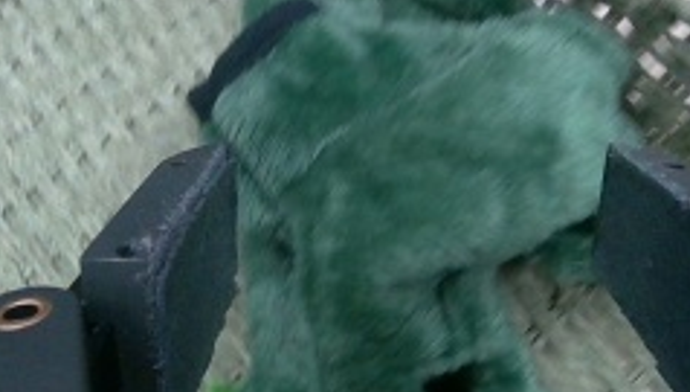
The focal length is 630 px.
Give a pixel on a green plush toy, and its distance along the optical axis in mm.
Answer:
[401, 178], 151 mm

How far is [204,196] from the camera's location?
8.7 centimetres

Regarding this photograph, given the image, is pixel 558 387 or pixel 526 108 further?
pixel 558 387

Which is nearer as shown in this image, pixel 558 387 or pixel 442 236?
pixel 442 236

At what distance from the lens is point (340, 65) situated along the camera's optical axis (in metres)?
0.163

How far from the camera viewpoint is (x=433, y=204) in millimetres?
150

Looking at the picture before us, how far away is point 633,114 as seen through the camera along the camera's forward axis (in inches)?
8.06

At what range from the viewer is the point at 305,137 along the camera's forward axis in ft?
0.531

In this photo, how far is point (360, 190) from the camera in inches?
5.98

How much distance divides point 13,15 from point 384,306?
7.97 inches

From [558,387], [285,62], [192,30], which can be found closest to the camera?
[285,62]

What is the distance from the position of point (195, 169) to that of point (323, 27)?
86 millimetres

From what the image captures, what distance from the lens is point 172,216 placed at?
0.079 metres

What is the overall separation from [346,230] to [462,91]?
0.043m

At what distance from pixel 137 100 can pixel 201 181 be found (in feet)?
0.537

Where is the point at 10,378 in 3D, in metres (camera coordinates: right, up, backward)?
(-0.031, -0.017, -0.060)

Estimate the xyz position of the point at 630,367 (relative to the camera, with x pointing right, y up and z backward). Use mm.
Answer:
(89, -53, -197)

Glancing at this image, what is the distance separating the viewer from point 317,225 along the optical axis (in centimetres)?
15.3
